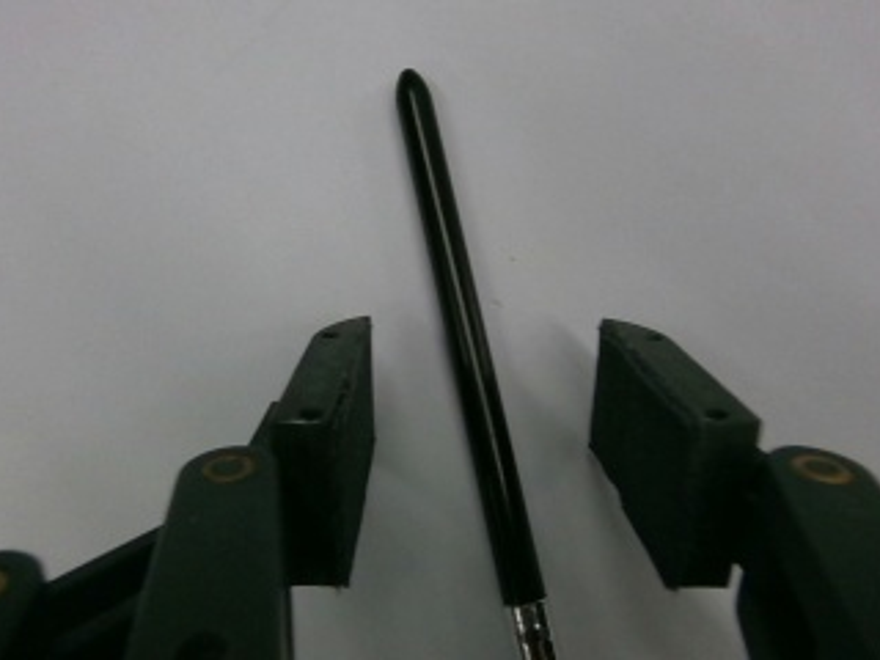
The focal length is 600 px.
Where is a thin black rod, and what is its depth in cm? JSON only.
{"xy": [504, 512], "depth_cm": 10.4}
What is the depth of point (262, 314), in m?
0.114
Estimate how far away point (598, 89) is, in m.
0.127
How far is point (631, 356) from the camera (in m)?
0.081
